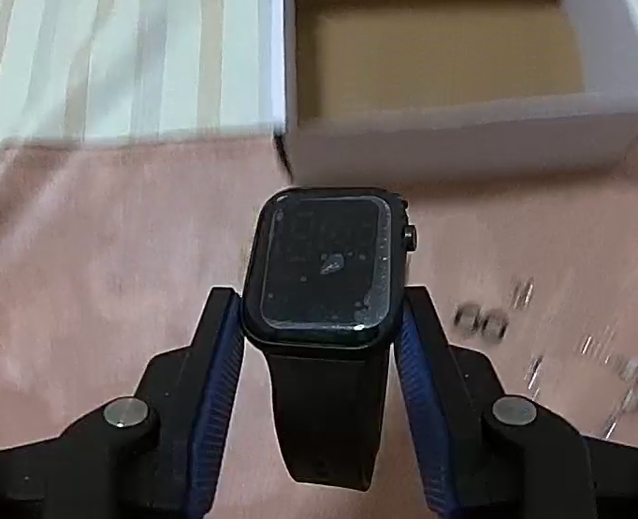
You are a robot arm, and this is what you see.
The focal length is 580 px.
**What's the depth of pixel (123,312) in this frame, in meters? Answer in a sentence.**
Pixel (123,312) appears at a camera distance of 0.280 m.

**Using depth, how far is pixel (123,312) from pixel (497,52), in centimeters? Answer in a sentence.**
The segment joining pixel (123,312) and pixel (497,52) has a length of 25.1 cm.

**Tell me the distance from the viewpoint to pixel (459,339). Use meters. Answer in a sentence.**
Looking through the camera, pixel (459,339) is about 0.269 m away.

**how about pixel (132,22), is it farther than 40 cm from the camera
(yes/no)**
No.

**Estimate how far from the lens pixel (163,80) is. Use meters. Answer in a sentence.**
In camera coordinates, pixel (163,80) has a depth of 0.313 m.

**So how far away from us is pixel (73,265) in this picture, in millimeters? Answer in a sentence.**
The camera is separated from pixel (73,265) by 287 mm.

